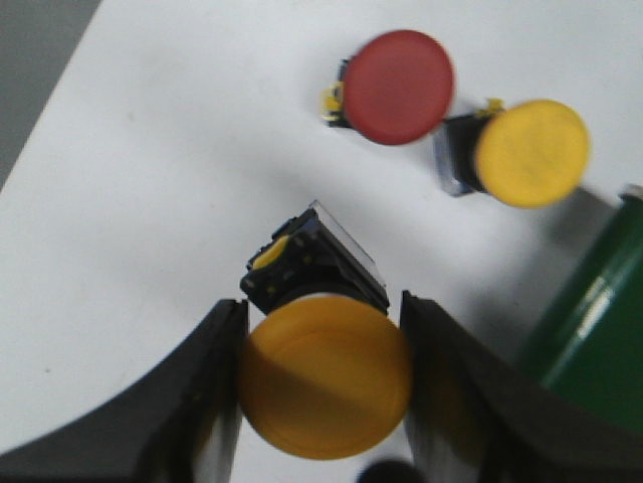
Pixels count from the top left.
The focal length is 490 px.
Would a coin placed midway between the cap located at (532, 150) and the red button located at (398, 79) be on the left of the red button located at (398, 79) in the photo? Answer: no
Which direction, left or right, in the image should the red button located at (398, 79) be carried to place it onto the cap located at (532, 150)? Answer: right
